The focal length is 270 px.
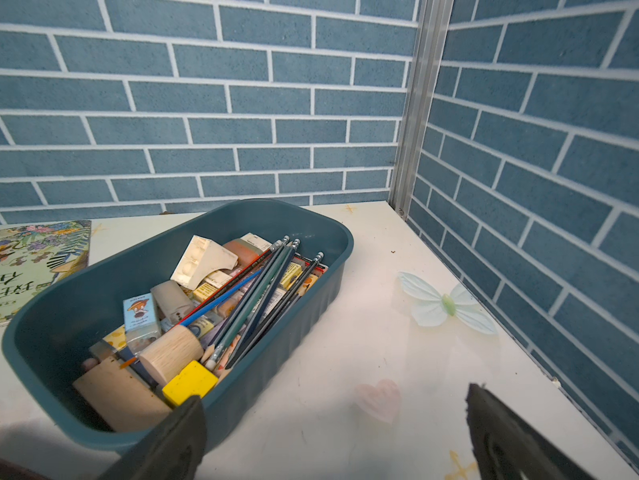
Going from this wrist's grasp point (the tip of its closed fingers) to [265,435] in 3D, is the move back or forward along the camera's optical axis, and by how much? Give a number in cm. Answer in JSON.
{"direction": "forward", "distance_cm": 9.5}

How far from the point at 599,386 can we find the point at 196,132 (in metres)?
0.563

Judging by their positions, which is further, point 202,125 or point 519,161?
point 202,125

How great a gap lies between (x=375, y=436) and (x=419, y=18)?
480 mm

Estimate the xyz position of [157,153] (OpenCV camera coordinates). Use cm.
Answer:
(-24.9, -12.3, 43.0)

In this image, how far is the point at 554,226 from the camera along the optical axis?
273 millimetres

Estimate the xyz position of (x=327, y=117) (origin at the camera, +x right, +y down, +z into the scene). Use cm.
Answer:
(1.4, -18.1, 43.6)

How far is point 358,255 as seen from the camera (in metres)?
0.373

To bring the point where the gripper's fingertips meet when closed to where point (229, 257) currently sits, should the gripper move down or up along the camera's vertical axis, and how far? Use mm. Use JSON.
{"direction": "up", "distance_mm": 35}

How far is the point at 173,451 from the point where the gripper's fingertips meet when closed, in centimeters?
5.0

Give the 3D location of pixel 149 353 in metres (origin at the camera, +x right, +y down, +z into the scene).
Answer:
(-0.118, 0.074, 0.190)

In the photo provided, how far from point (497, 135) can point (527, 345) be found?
0.801 feet

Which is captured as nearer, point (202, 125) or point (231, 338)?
point (231, 338)

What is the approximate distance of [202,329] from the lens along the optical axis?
0.231 meters

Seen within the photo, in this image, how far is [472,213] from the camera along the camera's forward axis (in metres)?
0.384

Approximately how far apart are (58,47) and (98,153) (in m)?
0.120

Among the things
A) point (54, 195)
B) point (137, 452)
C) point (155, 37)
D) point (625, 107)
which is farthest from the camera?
point (54, 195)

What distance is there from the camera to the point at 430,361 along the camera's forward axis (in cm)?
24.0

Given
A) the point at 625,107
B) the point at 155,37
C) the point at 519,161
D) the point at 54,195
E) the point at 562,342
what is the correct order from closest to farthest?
the point at 625,107 < the point at 562,342 < the point at 519,161 < the point at 155,37 < the point at 54,195

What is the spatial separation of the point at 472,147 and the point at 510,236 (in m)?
0.131

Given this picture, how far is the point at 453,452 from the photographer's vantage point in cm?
18.1

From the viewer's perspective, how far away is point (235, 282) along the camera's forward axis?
0.273 meters

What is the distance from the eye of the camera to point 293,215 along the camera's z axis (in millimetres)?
336

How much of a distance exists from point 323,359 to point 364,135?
1.148 feet

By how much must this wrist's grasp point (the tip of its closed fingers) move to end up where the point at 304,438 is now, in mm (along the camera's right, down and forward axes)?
(-15, 77, 94)

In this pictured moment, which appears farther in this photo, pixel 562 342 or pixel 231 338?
pixel 562 342

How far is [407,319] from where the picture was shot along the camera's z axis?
279 millimetres
